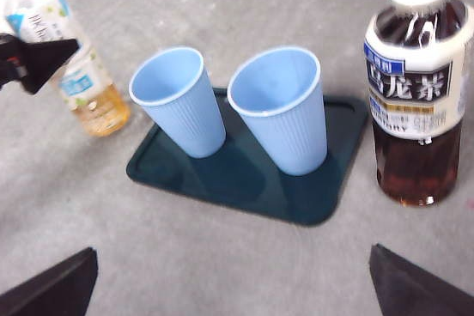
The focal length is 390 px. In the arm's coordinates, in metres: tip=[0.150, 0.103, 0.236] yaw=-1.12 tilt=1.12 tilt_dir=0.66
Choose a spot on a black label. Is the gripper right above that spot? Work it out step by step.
Black label: at (419, 88)
Spot straight below the gripper: below the picture
Offset right in the picture ≈ 0.088 m
Offset up in the picture ≈ 0.127 m
Picture right, in the arm's axes = (cos(yaw), sin(yaw)) = (cos(-1.12), sin(-1.12)) = (0.436, -0.900)
Picture up, in the arm's axes = (-sin(yaw), cos(yaw)) = (0.900, 0.436)
Move = offset right × picture right + offset up × picture up = 0.088 × (0.436, -0.900) + 0.127 × (0.900, 0.436) = (0.153, -0.024) m
Goal = tip + move = (0.150, 0.103) + (0.153, -0.024) = (0.303, 0.079) m
Length of the move = √(0.153² + (-0.024)²) = 0.155 m
Lined up (within 0.02 m)? 0.155 ≥ 0.02, so no
